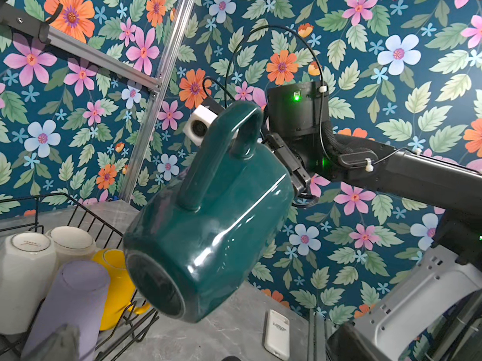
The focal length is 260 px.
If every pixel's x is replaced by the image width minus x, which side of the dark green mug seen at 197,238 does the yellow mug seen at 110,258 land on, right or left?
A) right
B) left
A)
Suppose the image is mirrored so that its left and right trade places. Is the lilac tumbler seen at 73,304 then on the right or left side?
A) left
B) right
B)
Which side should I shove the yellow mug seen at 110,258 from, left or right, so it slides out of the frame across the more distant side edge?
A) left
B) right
A)
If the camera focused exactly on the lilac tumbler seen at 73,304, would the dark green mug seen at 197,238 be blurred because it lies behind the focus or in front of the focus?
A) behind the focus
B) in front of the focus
B)
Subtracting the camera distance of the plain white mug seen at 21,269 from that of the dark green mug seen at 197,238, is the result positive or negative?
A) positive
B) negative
B)
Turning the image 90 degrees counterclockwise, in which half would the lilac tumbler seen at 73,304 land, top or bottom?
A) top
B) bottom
B)
